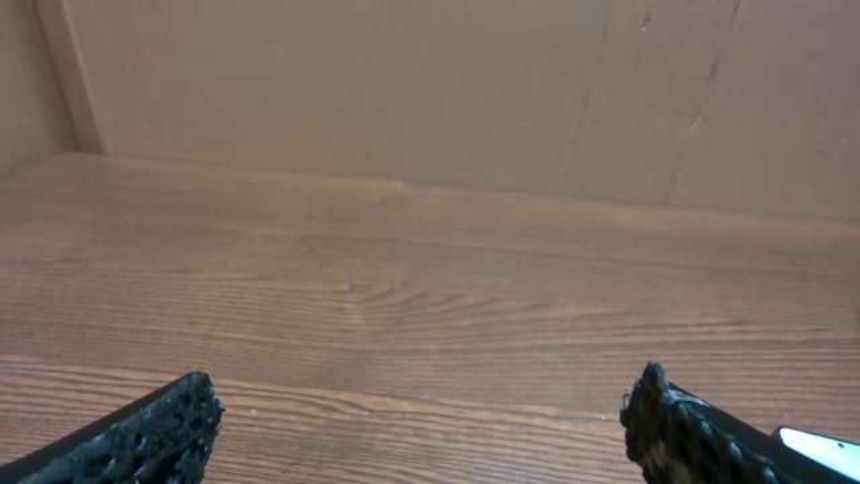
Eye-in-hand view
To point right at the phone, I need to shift 10 inches to the right and 7 inches down.
